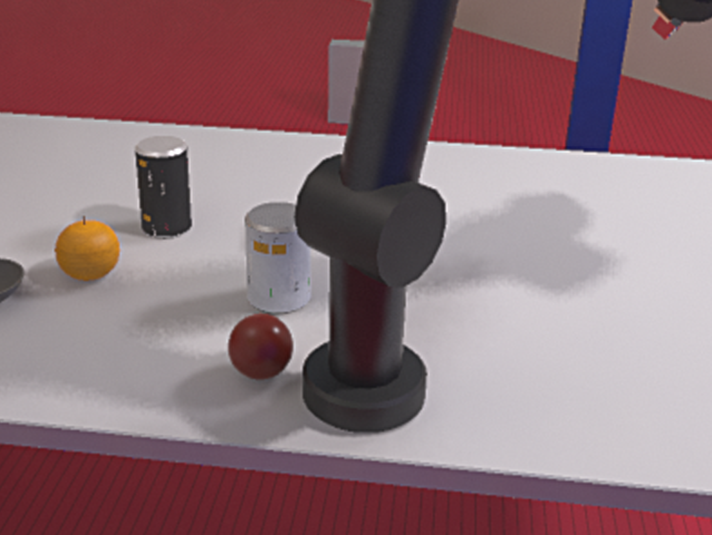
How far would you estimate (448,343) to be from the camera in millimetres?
1009

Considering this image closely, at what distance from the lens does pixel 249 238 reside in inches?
40.09

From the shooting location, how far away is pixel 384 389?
0.875 meters

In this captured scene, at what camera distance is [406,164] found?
0.781m

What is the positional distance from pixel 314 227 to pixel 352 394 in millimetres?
166

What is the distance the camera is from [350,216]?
2.567ft

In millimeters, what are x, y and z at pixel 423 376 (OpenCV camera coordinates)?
(65, 105, 896)

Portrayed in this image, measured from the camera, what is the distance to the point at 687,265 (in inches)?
46.45

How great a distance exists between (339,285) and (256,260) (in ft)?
0.697

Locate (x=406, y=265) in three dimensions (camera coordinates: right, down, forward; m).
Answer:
(0.044, -0.002, 0.806)

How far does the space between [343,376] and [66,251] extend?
394 millimetres

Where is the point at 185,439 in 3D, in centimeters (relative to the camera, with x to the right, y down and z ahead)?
(-15.8, 15.9, 85.9)

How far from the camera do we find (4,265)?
3.576 ft

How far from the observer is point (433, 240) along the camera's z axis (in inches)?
32.42

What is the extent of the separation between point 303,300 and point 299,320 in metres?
0.026

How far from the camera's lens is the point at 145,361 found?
963 millimetres
